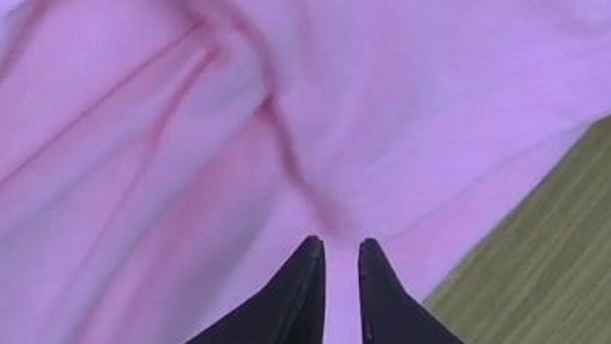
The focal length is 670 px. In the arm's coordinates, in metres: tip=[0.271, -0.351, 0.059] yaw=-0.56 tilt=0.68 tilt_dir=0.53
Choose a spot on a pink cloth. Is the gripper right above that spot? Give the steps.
Pink cloth: at (168, 16)
Going straight down, the gripper lands at: (296, 200)
Gap right in the image ≈ -0.030 m
Gap up in the image ≈ 0.050 m
Image right, in the arm's axes = (cos(yaw), sin(yaw)) = (cos(-0.56), sin(-0.56)) = (0.847, -0.531)
Image up, in the arm's axes = (-sin(yaw), cos(yaw)) = (0.531, 0.847)
Move = gap right * image right + gap up * image up = -0.030 * (0.847, -0.531) + 0.050 * (0.531, 0.847) = (0.001, 0.058) m
Target = tip + move = (0.271, -0.351) + (0.001, 0.058) = (0.272, -0.293) m
Length of the move = sqrt(0.001^2 + 0.058^2) = 0.058 m
Lined up (within 0.02 m)? 0.058 >= 0.02, so no
